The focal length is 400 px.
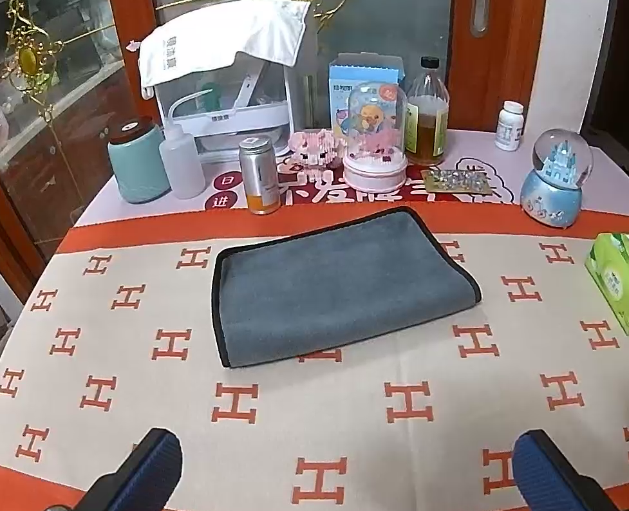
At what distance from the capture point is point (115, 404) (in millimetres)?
384

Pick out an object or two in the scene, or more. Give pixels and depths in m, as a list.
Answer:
- grey towel [339, 288]: 0.467 m
- white appliance [233, 78]: 0.650 m
- blue snow globe [557, 178]: 0.520 m
- oil bottle [426, 114]: 0.629 m
- music-box dome [375, 139]: 0.615 m
- can [259, 175]: 0.572 m

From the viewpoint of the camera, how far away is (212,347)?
0.43 meters

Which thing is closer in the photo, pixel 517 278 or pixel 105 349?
pixel 105 349

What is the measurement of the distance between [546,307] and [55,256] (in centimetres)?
77.7

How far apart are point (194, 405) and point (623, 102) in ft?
12.05

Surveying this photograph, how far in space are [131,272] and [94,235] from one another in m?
0.16

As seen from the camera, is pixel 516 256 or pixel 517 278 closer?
pixel 517 278

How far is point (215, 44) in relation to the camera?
0.58 metres

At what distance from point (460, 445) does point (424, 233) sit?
28.1 centimetres

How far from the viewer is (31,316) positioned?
50.1 centimetres

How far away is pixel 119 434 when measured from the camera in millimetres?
355

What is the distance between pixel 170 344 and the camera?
441mm

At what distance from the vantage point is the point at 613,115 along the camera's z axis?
256.7 centimetres

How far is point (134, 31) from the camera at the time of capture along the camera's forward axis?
28.04 inches

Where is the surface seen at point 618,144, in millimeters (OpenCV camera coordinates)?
(2485, -1065, 2527)

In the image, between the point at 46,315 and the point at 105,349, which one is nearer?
the point at 105,349

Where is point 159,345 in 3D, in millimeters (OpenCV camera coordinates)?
(-186, 101, 441)
